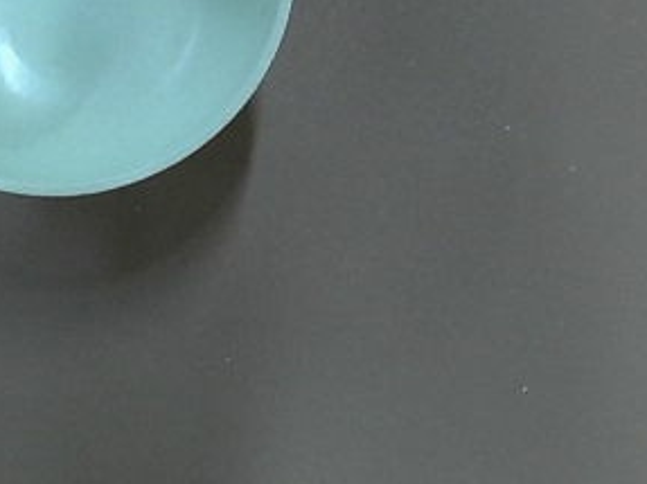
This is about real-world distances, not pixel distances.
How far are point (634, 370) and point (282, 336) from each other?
11.3 cm

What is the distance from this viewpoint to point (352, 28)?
0.348 metres

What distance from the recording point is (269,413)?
34.2cm

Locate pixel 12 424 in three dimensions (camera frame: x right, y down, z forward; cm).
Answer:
(-10.0, 5.9, 33.5)

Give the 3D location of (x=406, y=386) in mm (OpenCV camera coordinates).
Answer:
(26, 46, 346)

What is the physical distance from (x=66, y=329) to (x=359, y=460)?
10.3cm

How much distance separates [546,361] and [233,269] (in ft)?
0.343

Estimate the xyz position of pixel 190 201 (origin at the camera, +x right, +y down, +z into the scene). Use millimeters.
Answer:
(-44, -13, 342)

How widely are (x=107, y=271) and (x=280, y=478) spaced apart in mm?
86

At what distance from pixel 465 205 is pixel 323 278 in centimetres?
5.2

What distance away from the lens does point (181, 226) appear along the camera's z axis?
34.2 centimetres

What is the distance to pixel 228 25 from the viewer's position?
1.048ft

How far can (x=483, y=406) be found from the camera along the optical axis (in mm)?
348

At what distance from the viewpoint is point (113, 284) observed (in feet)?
1.113

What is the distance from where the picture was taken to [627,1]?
0.355 m

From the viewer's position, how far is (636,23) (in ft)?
1.165

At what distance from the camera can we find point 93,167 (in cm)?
30.2

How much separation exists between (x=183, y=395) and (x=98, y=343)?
32 millimetres
